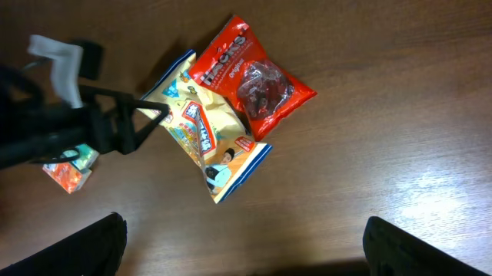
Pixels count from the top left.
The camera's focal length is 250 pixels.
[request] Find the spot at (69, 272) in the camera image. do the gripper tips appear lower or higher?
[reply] Higher
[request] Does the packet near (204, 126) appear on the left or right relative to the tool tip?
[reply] Left
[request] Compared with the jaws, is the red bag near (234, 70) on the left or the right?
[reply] Left
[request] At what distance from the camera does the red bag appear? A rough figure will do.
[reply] Approx. 36 cm
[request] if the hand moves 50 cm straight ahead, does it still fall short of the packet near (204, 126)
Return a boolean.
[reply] False
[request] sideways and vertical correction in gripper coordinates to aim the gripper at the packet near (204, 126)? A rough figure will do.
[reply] 6 cm left, 7 cm down
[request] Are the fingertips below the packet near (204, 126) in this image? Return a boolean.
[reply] True
